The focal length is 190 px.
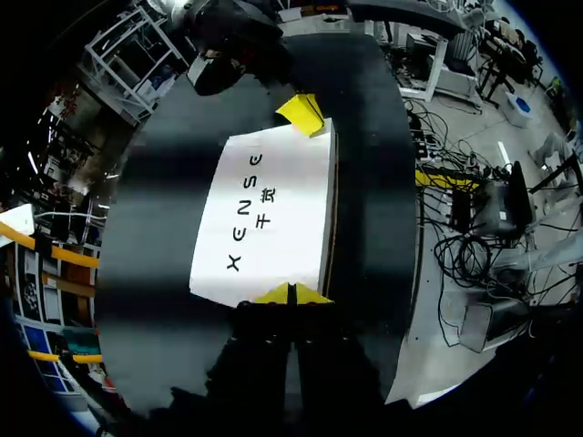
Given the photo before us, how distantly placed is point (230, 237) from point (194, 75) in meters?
0.17

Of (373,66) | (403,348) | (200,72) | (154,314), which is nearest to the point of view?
(200,72)

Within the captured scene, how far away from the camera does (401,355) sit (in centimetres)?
62.2

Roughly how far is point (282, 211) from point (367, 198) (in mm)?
103

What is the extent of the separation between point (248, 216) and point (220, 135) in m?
0.20

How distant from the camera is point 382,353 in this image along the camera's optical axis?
0.477 ft

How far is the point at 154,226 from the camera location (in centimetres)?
27.3

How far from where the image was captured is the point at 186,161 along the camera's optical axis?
0.30m

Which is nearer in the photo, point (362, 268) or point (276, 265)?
point (276, 265)

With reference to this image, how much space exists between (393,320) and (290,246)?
13.7 cm

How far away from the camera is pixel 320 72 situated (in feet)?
0.95

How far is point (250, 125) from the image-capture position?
0.28m

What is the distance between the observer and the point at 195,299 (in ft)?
0.70

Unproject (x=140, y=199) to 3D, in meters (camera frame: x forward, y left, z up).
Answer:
(0.309, 0.318, 0.029)

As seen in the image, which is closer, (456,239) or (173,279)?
(173,279)

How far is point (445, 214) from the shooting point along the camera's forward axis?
0.73m

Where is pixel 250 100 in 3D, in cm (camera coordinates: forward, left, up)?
(30.3, 7.9, 20.8)

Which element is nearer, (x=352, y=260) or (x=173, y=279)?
(x=352, y=260)

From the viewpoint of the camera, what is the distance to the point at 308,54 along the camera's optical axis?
1.060 ft

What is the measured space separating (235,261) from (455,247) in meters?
0.97

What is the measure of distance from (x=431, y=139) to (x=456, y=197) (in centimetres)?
44.6

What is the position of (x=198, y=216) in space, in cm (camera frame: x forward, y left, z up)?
(25.1, 13.5, -0.4)

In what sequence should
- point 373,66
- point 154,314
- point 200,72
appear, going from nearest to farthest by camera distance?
1. point 200,72
2. point 154,314
3. point 373,66
